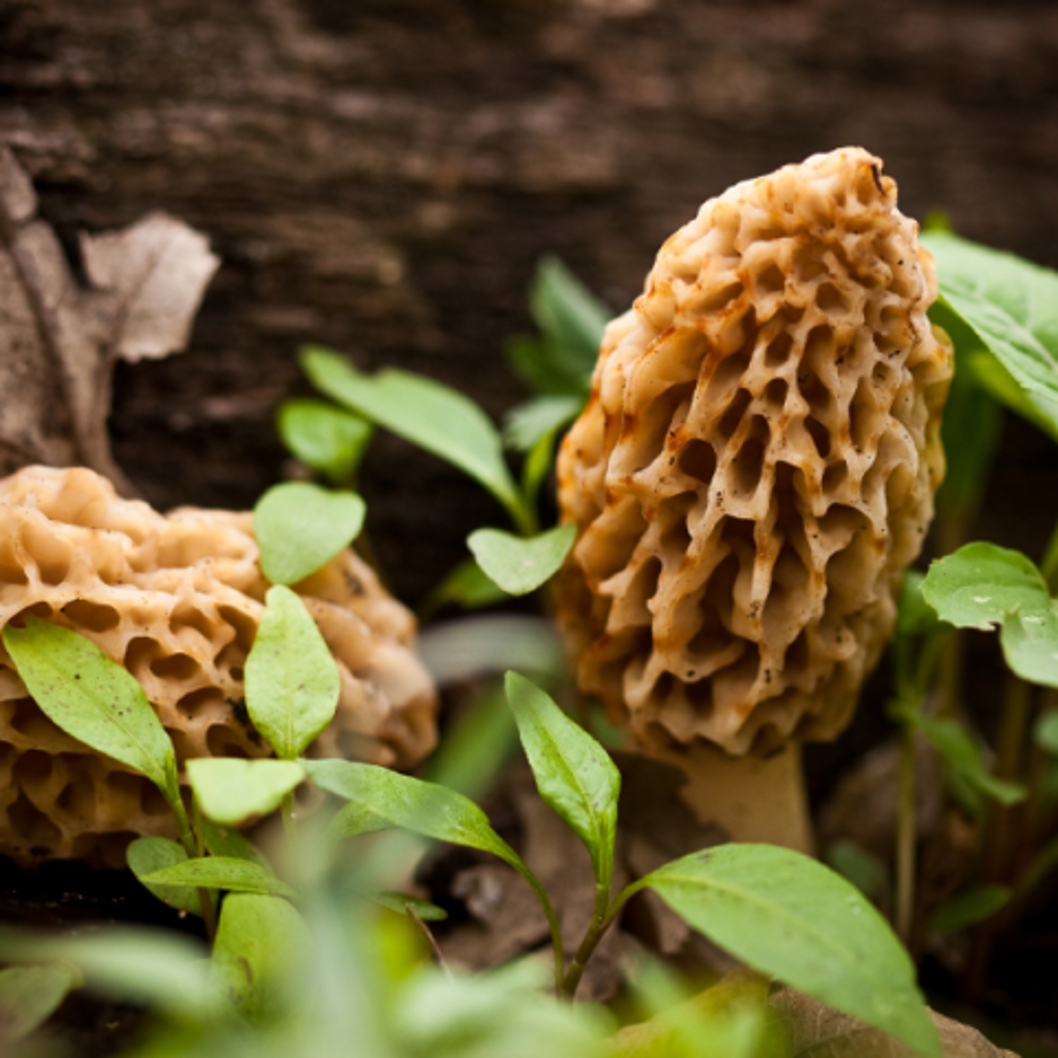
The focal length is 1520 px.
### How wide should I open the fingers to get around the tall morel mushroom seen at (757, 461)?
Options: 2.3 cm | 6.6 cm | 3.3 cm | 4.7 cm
3.3 cm

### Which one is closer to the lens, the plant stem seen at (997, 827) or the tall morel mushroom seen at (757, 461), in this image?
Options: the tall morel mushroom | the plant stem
the tall morel mushroom

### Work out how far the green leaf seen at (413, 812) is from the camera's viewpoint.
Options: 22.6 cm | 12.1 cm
12.1 cm

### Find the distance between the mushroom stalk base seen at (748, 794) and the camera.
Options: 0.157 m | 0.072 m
0.157 m

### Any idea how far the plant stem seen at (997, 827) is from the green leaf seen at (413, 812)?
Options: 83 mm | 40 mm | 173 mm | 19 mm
83 mm

